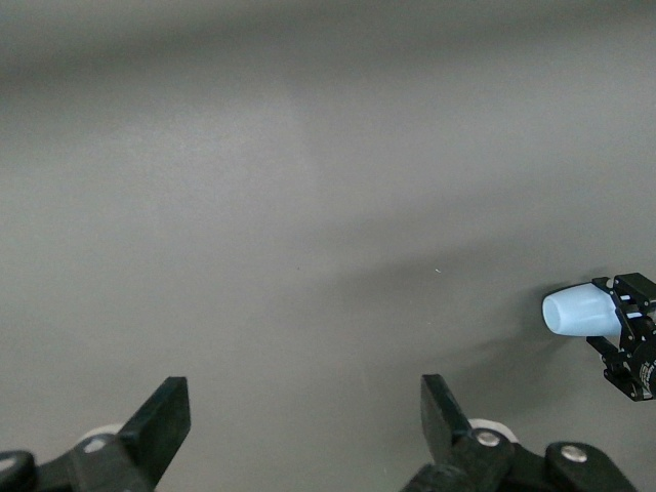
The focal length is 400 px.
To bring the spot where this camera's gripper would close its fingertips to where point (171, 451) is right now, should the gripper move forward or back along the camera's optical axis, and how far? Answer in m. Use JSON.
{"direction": "back", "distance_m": 0.028}

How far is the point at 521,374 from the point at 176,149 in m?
0.583

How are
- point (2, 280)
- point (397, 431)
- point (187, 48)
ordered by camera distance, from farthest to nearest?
1. point (397, 431)
2. point (2, 280)
3. point (187, 48)

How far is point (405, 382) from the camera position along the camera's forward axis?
0.584 m

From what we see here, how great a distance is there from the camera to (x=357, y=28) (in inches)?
19.02

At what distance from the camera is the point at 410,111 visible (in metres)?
0.507

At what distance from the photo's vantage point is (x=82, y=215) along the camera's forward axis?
500 millimetres

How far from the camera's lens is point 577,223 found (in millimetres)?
556

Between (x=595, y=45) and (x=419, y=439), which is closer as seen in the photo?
(x=595, y=45)

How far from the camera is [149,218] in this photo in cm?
50.7

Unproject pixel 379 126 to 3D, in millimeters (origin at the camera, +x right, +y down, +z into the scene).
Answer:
(62, -158, 508)

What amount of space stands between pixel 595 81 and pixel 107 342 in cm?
73.9

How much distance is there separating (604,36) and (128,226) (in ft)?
2.160

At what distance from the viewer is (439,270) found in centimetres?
55.2

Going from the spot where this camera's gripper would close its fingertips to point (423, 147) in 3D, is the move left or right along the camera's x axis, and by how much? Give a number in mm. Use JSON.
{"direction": "right", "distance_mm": 131}

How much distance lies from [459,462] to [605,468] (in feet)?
0.107

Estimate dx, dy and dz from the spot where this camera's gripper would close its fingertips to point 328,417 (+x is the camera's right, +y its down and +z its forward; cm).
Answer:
(0.6, 18.5, 42.1)

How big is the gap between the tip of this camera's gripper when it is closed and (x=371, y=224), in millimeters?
385

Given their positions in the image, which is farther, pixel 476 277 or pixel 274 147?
pixel 476 277

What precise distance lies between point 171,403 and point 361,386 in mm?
477

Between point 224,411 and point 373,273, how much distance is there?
0.961 feet

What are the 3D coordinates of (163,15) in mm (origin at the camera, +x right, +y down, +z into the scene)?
(-198, -276, 464)

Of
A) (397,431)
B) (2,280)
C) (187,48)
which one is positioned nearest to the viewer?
(187,48)

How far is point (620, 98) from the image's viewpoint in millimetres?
525

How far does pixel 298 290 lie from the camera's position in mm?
542

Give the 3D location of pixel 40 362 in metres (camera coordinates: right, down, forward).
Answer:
(-0.394, 0.152, 0.534)
